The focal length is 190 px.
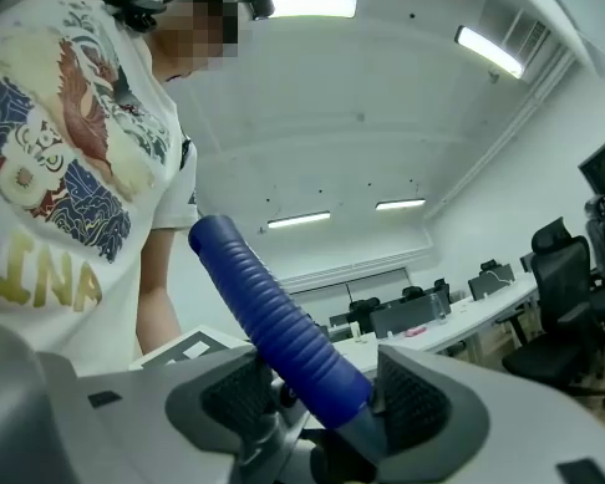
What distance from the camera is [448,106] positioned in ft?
7.147

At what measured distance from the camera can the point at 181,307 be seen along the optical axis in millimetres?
2670

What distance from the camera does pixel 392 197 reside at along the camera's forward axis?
4373 mm

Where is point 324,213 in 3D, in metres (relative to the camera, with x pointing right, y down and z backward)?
(0.423, -0.566, -3.661)

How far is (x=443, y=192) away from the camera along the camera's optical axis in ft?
13.162

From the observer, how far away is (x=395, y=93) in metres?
2.103

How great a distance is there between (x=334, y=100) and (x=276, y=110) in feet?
2.525

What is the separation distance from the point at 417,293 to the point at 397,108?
3.129 metres

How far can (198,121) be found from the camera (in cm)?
214.7

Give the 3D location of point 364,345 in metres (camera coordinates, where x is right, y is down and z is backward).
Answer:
(0.525, 0.902, -1.444)

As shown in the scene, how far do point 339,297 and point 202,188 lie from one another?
13.247 ft

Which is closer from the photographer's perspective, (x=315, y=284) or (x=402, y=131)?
(x=402, y=131)

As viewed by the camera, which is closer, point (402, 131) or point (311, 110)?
point (311, 110)

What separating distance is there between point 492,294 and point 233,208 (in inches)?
178.70

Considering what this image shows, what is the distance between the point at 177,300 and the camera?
2674mm

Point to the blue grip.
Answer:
(283,322)

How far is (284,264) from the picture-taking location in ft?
15.834

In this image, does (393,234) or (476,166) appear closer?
(476,166)
